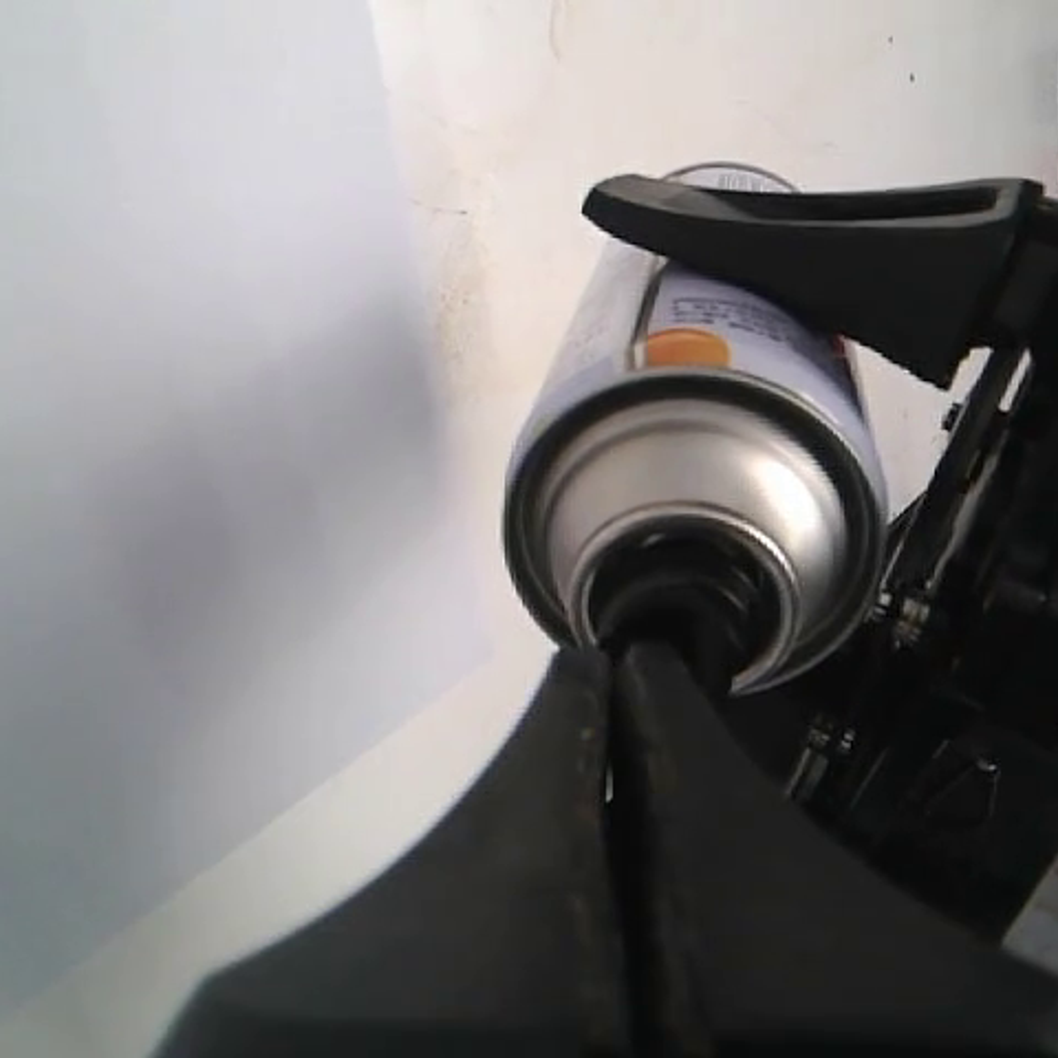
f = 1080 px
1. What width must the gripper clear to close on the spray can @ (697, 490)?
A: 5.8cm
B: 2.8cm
A
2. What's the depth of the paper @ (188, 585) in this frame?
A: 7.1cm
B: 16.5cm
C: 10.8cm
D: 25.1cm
D
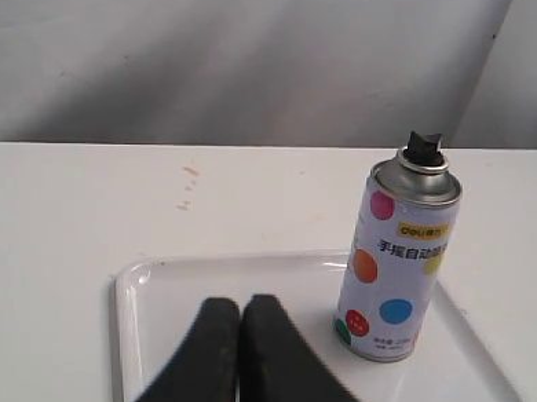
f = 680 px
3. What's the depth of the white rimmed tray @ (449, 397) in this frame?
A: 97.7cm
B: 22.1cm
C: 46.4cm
C
